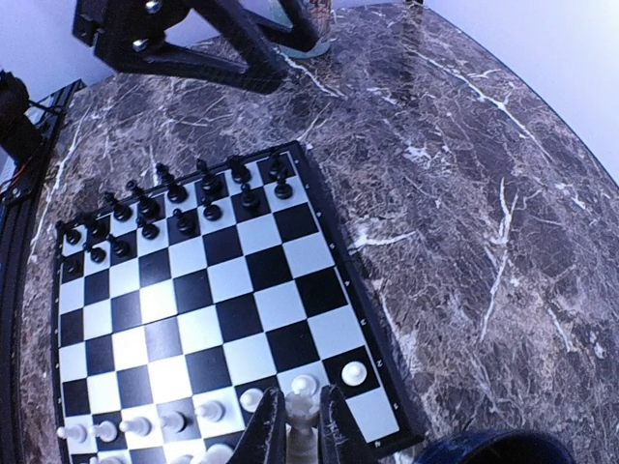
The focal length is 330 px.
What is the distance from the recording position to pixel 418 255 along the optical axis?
0.863ft

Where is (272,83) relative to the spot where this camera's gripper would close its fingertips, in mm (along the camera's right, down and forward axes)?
(-13, -117, 41)

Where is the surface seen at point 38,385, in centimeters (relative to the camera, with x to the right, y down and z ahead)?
(-25.3, 14.7, 22.7)

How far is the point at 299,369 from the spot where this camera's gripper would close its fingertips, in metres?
0.124

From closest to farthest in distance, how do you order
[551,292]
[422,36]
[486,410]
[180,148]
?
[486,410] < [551,292] < [180,148] < [422,36]

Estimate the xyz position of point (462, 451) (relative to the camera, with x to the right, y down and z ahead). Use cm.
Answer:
(7.9, 10.6, 12.3)

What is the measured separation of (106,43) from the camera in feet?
0.381

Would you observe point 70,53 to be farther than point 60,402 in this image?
Yes

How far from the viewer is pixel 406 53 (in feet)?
1.389

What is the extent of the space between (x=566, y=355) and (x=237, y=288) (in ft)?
0.910

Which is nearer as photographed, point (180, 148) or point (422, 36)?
point (180, 148)

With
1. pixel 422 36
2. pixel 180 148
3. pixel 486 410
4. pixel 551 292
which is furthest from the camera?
pixel 422 36

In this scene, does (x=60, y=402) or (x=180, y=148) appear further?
(x=180, y=148)

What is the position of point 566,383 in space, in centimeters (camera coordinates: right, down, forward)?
(21.4, 12.1, 18.8)

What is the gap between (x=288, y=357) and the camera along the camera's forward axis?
21.6 cm

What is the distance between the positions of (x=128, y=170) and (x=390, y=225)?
0.299 metres

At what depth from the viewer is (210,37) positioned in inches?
21.08

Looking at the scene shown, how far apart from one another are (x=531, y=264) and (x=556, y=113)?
11.74 inches

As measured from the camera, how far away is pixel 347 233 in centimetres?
28.0

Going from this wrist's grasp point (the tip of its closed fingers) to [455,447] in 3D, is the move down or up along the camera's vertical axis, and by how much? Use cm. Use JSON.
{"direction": "down", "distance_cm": 6.4}

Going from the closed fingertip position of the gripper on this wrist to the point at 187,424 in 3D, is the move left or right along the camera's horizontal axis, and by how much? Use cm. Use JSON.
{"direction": "left", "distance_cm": 7.9}

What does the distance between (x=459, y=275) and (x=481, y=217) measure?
6.6 centimetres

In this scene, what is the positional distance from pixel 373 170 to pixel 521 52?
361 mm

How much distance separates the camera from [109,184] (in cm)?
34.6

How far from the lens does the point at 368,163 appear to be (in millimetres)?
318

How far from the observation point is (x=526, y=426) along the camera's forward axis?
17.9cm

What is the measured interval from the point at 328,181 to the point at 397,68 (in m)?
0.226
